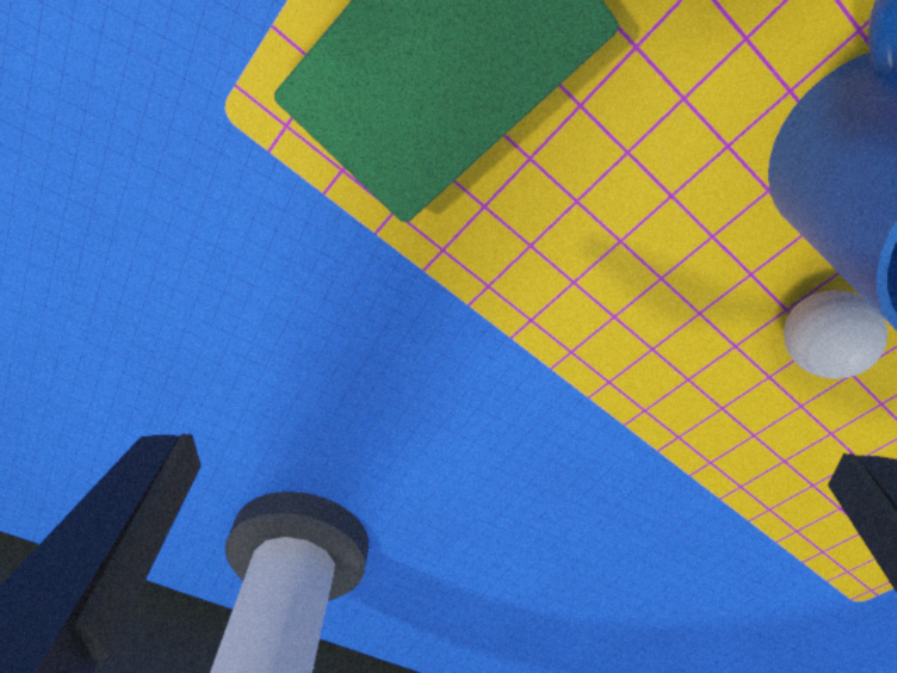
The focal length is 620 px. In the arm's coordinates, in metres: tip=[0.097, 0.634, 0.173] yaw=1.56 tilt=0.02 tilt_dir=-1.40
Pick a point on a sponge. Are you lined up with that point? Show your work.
Sponge: at (433, 84)
Where the gripper would land: (496, 130)
Offset right in the picture ≈ -0.024 m
Offset up in the picture ≈ 0.023 m
Picture right, in the arm's axes = (cos(yaw), sin(yaw)) = (cos(1.56), sin(1.56)) = (0.011, 1.000)
Picture up, in the arm's axes = (-sin(yaw), cos(yaw)) = (-1.000, 0.011)
Move = offset right × picture right + offset up × picture up = -0.024 × (0.011, 1.000) + 0.023 × (-1.000, 0.011) = (-0.023, -0.024) m
New position = tip + move = (0.097, 0.634) + (-0.023, -0.024) = (0.074, 0.610) m
Length of the move = √((-0.023)² + (-0.024)²) = 0.033 m
Lined up (within 0.02 m)? 0.033 ≥ 0.02, so no
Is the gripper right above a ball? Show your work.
Ball: at (834, 334)
Where the gripper would land: (496, 130)
Offset right in the picture ≈ 0.148 m
Offset up in the picture ≈ -0.071 m
Picture right, in the arm's axes = (cos(yaw), sin(yaw)) = (cos(1.56), sin(1.56)) = (0.011, 1.000)
Picture up, in the arm's axes = (-sin(yaw), cos(yaw)) = (-1.000, 0.011)
Move = offset right × picture right + offset up × picture up = 0.148 × (0.011, 1.000) + (-0.071) × (-1.000, 0.011) = (0.073, 0.147) m
New position = tip + move = (0.097, 0.634) + (0.073, 0.147) = (0.170, 0.781) m
Length of the move = √(0.073² + 0.147²) = 0.164 m
Lined up (within 0.02 m)? 0.164 ≥ 0.02, so no
